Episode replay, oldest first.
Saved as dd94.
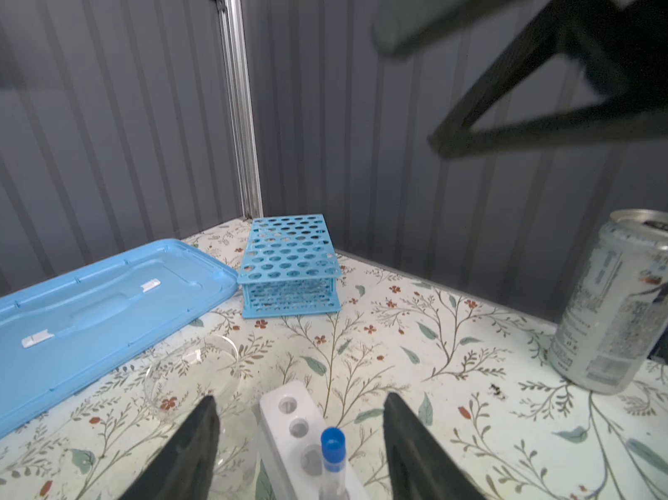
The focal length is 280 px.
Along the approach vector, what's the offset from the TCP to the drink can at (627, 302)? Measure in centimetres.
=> The fingertips would come level with the drink can at (627, 302) after a forward move of 11.4 cm.
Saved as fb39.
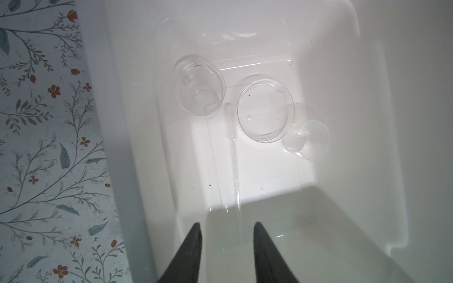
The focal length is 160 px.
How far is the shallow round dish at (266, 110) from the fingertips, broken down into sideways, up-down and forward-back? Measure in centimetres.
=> For the jaws to reach the shallow round dish at (266, 110), they need to travel 6.8 cm right, 1.4 cm up and 19.3 cm forward.
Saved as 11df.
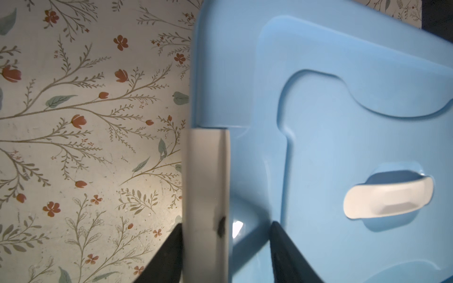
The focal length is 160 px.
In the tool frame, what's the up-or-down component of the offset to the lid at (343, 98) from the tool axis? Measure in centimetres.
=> Seen from the wrist camera, the lid at (343, 98) sits off the gripper axis vertically, at 6.4 cm up.
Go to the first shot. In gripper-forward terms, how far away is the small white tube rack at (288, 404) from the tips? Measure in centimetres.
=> For the fingertips to be even with the small white tube rack at (288, 404), the arm must advance 8.3 cm.
